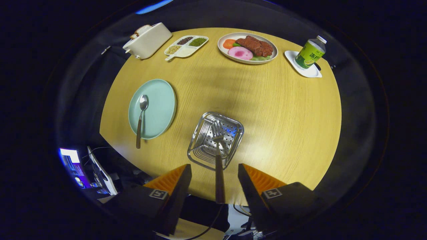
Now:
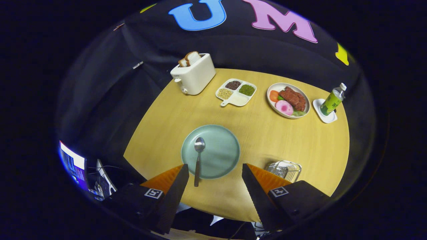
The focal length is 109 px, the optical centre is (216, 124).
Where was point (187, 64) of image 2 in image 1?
[137, 36]
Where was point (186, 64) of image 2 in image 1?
[137, 36]
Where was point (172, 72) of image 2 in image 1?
[124, 46]
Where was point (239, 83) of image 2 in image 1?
[190, 38]
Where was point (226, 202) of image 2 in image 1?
[172, 165]
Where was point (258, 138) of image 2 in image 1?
[201, 88]
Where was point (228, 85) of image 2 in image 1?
[179, 42]
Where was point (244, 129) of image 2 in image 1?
[186, 79]
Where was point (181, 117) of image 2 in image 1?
[134, 81]
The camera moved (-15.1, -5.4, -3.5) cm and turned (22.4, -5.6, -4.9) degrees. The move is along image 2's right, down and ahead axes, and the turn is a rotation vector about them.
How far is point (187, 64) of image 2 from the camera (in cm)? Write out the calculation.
Same point in image 1: (137, 36)
Lens distortion: too large to triangulate
Estimated depth ≈ 43.0 cm
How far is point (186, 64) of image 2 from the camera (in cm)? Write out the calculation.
Same point in image 1: (137, 36)
Lens distortion: too large to triangulate
Estimated depth ≈ 43.0 cm
